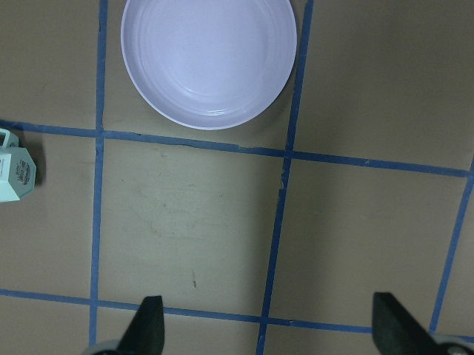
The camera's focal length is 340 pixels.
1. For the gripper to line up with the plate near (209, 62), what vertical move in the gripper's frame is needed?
up: 16.9 cm
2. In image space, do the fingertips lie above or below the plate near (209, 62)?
below
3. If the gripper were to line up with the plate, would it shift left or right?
left
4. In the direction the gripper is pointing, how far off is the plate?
27.6 cm
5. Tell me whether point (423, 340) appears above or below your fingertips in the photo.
below
